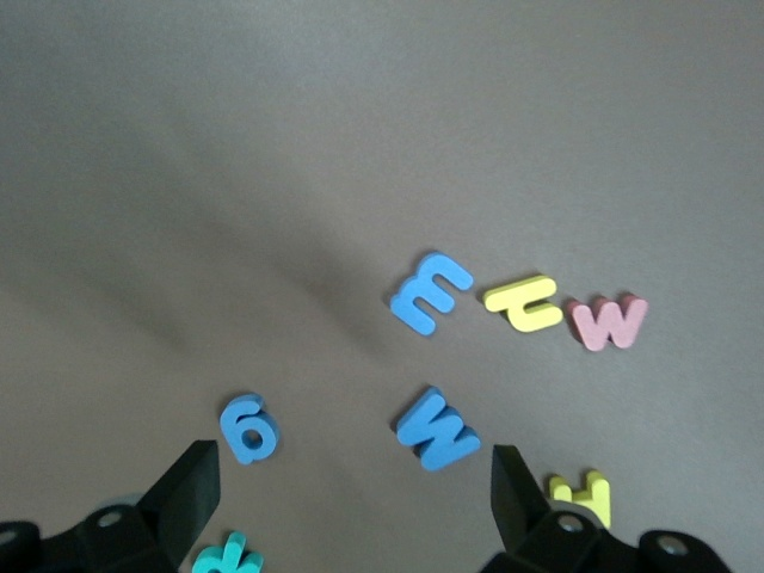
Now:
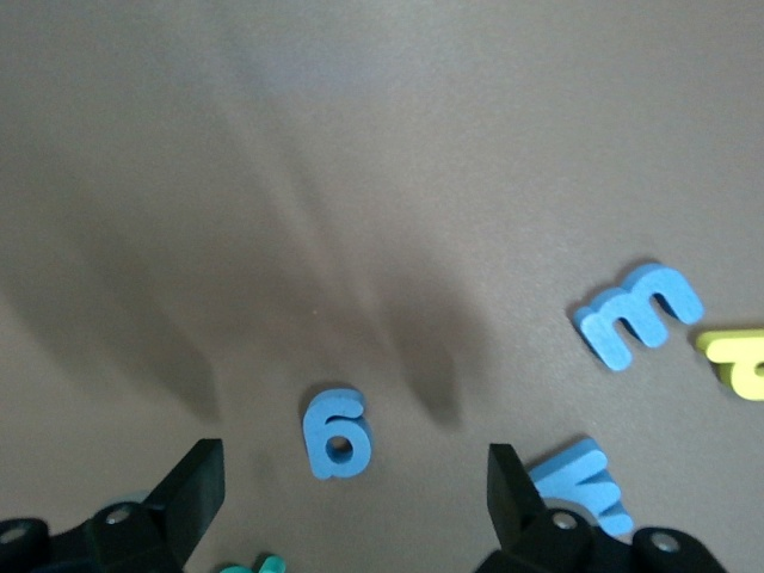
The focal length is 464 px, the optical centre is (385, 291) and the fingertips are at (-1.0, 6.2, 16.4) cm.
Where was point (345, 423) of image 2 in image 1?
[252, 419]
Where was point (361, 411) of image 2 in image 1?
[259, 407]
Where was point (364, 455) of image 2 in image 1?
[271, 440]
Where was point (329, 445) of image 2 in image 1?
[245, 437]
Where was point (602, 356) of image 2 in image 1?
[413, 327]
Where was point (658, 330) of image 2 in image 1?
[446, 299]
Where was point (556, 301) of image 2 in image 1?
[373, 294]
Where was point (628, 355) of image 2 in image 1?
[432, 321]
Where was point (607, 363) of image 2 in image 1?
[419, 331]
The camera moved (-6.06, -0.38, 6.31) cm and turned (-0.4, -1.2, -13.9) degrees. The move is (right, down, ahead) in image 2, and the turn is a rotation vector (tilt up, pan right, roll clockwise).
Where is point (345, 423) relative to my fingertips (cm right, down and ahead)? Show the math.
Same point in image 1: (252, 419)
Lens distortion: small
Corrected for the turn = (252, 419) rotated by (0.4, 1.2, 13.9) degrees = (236, 381)
Disparity in x = 236 − 345 = -109 px
Pixels from centre = 236 − 385 = -149 px
Depth = (focal length × move right − pixels from centre × move ahead) / disparity = (464 × (-6.06) − (-149) × 6.31) / (-109) = (-2811.84 − (-940.19)) / (-109) = -1871.65 / (-109) = 17.2 cm
Right of the camera = (x − centre x) × depth / focal length = (345 − 385) × 17.2 / 464 = -1.5 cm
Down from the camera = (y − centre y) × depth / focal length = (423 − 291) × 17.2 / 464 = 4.9 cm
Offset = (right, down, depth) − fingertips = (-1.5, 4.9, 17.2) − (-1.0, 6.2, 16.4) = (-0.5, -1.3, 0.8) cm
Would closing now pinch that exact spot? maybe
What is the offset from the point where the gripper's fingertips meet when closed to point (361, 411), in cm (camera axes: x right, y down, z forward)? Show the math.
Same point in image 1: (259, 407)
Lens distortion: small
Corrected for the turn = (259, 407) rotated by (0.4, 1.2, 13.9) degrees = (246, 371)
Disparity in x = 246 − 361 = -115 px
Pixels from centre = 246 − 385 = -139 px
Depth = (focal length × move right − pixels from centre × move ahead) / disparity = (464 × (-6.06) − (-139) × 6.31) / (-115) = (-2811.84 − (-877.09)) / (-115) = -1934.75 / (-115) = 16.8 cm
Right of the camera = (x − centre x) × depth / focal length = (361 − 385) × 16.8 / 464 = -0.9 cm
Down from the camera = (y − centre y) × depth / focal length = (411 − 291) × 16.8 / 464 = 4.3 cm
Offset = (right, down, depth) − fingertips = (-0.9, 4.3, 16.8) − (-1.0, 6.2, 16.4) = (0.1, -1.9, 0.4) cm
Would closing now pinch that exact spot? no
